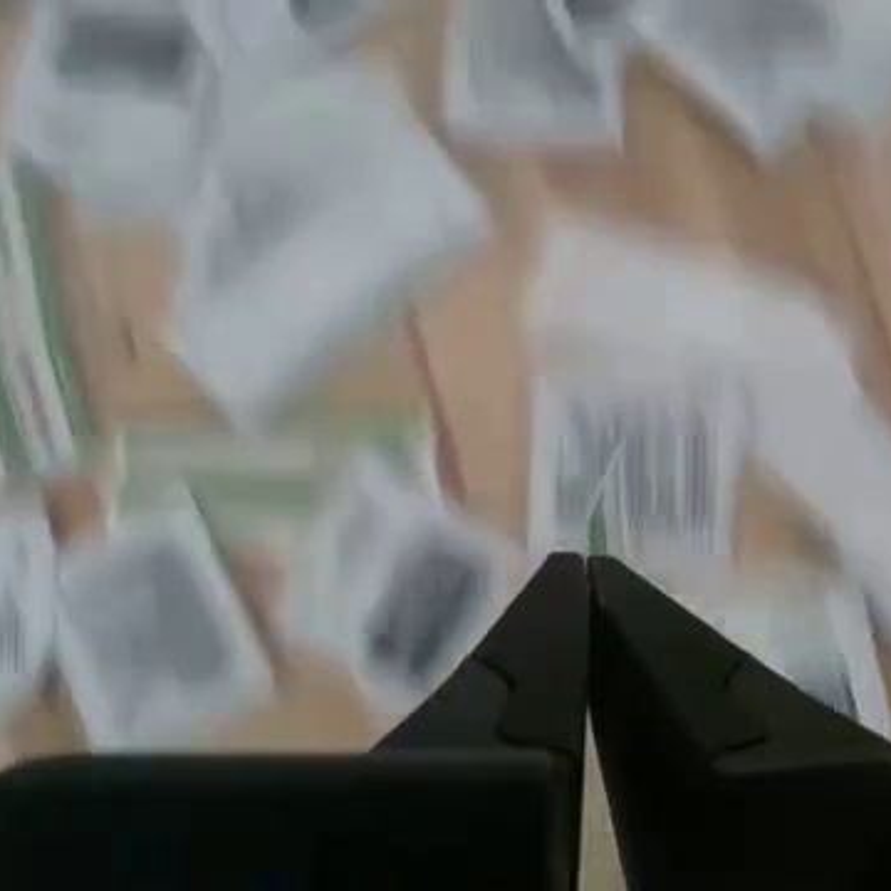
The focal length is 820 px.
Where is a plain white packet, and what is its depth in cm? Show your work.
Position in the image: (340, 219)
Endpoints: (168, 341), (426, 132)
Apparent size = √((426 − 168)² + (341 − 132)²) = 332 px
Actual size ≈ 8.8 cm
Distance from the camera = focal length × actual size ÷ apparent size = 820 × 8.8 ÷ 332 = 21.7 cm
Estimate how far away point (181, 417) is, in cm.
21.2
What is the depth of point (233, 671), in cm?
20.7
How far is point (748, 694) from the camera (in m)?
0.069
